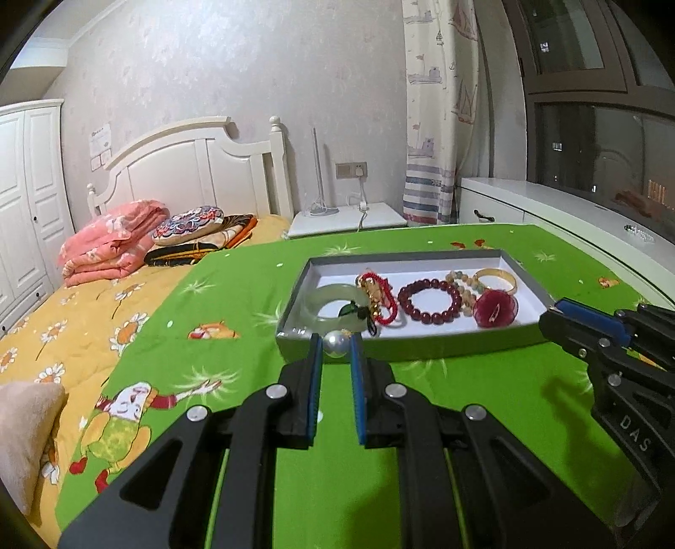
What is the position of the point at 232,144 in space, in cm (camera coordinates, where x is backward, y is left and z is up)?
(-121.4, 57.0, 73.2)

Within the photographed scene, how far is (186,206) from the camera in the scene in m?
1.350

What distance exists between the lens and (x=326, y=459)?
0.148 m

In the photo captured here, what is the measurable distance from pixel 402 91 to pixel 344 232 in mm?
910

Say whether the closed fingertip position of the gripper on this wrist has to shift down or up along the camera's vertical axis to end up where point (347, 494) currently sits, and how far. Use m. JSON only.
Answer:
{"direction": "down", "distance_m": 0.102}

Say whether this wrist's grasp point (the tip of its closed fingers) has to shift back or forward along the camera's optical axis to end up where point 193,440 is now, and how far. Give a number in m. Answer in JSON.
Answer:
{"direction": "back", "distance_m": 0.081}

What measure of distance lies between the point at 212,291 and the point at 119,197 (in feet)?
5.465

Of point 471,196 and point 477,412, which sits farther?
point 471,196

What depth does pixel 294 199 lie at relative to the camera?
1421 mm

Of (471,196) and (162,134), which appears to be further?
(162,134)

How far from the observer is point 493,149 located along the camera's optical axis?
2.829 feet

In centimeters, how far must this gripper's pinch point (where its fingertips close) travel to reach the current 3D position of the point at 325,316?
16.2

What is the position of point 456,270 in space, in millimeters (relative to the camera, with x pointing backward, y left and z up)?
(-348, -173, 10)

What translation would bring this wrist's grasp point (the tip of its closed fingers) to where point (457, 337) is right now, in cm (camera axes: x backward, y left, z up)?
(-7.1, -10.4, -1.6)

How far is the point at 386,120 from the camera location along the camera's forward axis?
1.238 metres

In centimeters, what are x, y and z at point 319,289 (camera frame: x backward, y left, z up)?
(-31.1, 2.1, -1.3)

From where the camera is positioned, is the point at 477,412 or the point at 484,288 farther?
the point at 484,288

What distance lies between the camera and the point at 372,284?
0.307 metres

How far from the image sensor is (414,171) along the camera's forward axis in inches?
43.53

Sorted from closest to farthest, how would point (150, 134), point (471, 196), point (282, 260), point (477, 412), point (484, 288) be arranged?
point (477, 412) < point (484, 288) < point (282, 260) < point (471, 196) < point (150, 134)

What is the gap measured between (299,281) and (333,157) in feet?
3.980

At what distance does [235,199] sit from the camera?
1366mm

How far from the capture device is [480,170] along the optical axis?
2.972ft

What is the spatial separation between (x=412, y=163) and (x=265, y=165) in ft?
2.548

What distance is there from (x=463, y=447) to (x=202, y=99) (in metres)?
1.706

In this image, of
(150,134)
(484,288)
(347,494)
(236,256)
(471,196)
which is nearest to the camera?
(347,494)

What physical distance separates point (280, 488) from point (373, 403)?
0.124 metres
